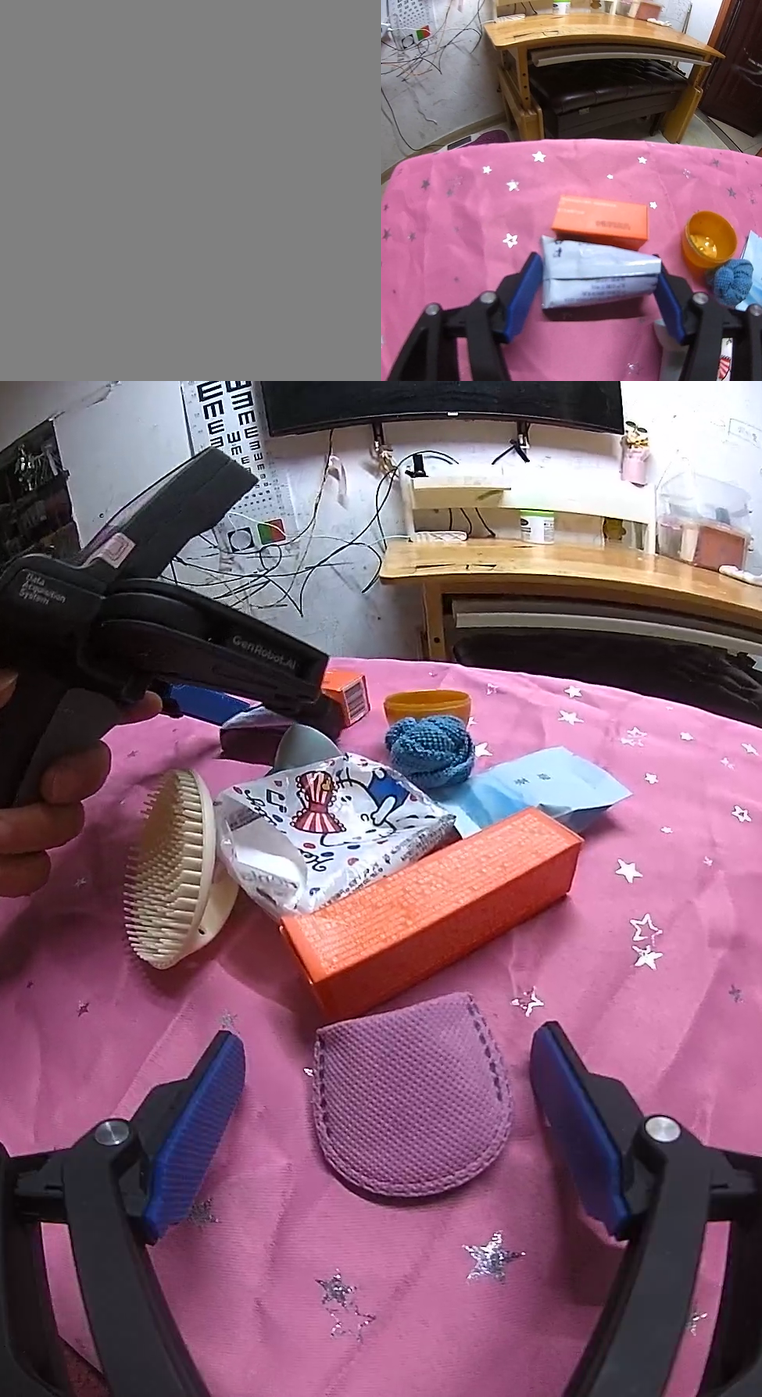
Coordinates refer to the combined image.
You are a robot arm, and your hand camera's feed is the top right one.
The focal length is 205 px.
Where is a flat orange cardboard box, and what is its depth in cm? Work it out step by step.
Position in the image: (601, 220)
Opposite edges: (555, 215), (648, 228)
Size in the image = √((648 − 555)² + (228 − 215)²) = 94 px
True size ≈ 5.5 cm
Distance from the camera = focal length × true size / size in the image = 205 × 5.5 / 94 = 12.0 cm
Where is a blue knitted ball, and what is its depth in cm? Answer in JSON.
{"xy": [732, 278], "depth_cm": 10.4}
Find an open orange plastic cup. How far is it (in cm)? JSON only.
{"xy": [709, 243], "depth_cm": 14.0}
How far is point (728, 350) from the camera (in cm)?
9.1
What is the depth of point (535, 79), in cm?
73.5
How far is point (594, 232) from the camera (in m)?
0.114
